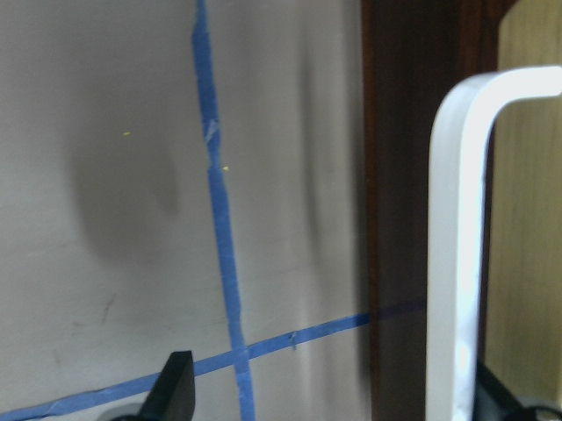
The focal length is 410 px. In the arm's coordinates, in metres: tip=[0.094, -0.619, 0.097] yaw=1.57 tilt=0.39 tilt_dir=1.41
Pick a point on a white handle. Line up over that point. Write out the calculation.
White handle: pixel (467, 113)
Where the gripper would land: (242, 278)
Error right in the picture ≈ 0.041 m
Error up in the picture ≈ 0.092 m
Picture right, in the arm's axes = (cos(yaw), sin(yaw)) = (cos(1.57), sin(1.57)) = (0.001, 1.000)
Picture up, in the arm's axes = (-sin(yaw), cos(yaw)) = (-1.000, 0.001)
Move = error right × picture right + error up × picture up = 0.041 × (0.001, 1.000) + 0.092 × (-1.000, 0.001) = (-0.092, 0.041) m
New position = tip + move = (0.094, -0.619) + (-0.092, 0.041) = (0.002, -0.578) m
Length of the move = √((-0.092)² + 0.041²) = 0.101 m
Lined up before the move (within 0.02 m)? 0.101 ≥ 0.02, so no
